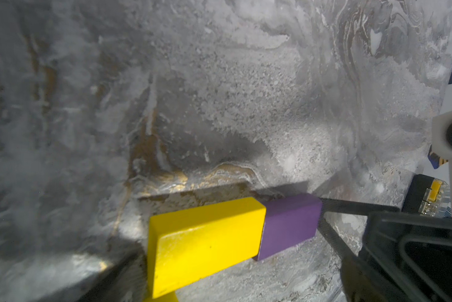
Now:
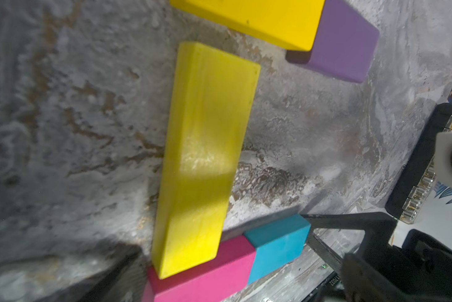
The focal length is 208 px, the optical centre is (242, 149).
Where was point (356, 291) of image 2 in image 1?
on the gripper
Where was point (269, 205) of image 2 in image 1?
out of view
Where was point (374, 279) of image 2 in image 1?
on the gripper
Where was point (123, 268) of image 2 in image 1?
on the gripper
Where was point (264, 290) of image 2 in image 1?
out of view
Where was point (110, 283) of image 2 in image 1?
on the gripper
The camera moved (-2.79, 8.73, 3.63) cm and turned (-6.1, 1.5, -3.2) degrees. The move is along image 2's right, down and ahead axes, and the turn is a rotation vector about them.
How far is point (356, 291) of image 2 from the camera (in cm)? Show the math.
In image 1: it moves with the camera, so can't triangulate
Depth by eye ≈ 8.4 cm
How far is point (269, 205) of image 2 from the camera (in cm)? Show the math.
In image 1: out of view, so can't triangulate
Depth by eye ≈ 14.4 cm
